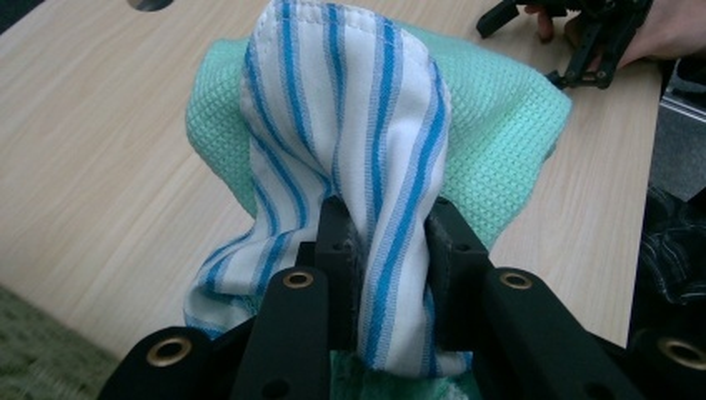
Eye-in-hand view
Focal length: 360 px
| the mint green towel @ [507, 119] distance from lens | 12.8cm |
